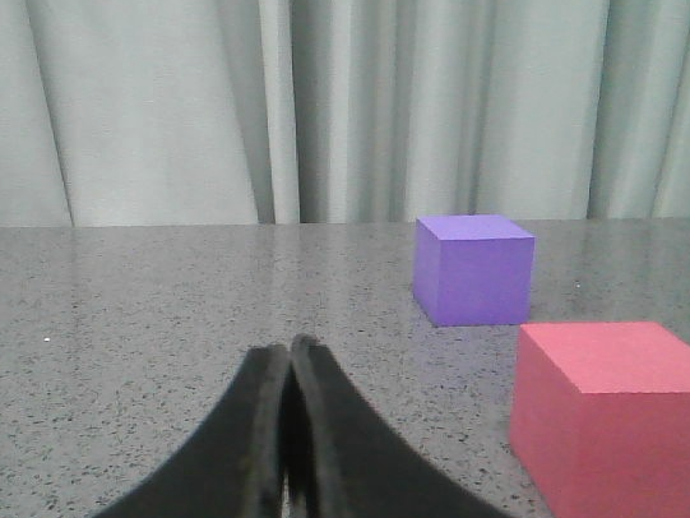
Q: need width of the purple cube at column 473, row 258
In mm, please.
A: 79
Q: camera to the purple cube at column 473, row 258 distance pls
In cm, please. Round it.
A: 40
